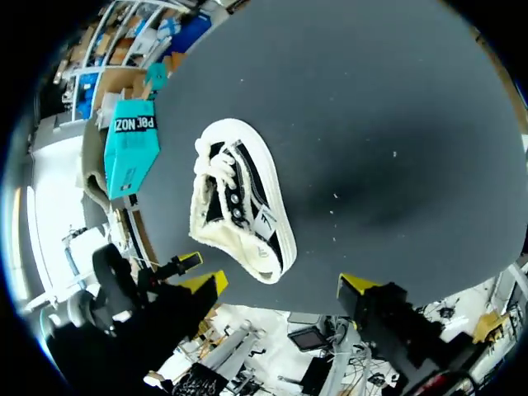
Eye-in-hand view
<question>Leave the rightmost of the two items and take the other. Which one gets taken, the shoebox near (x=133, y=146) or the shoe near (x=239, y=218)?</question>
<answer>the shoebox</answer>
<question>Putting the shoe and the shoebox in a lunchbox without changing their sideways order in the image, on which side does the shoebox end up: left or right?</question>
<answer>left</answer>
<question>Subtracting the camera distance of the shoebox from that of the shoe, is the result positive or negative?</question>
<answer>negative</answer>
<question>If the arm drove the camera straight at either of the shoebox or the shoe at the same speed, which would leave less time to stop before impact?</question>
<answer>the shoe</answer>
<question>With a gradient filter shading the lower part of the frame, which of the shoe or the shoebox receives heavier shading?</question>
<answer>the shoe</answer>
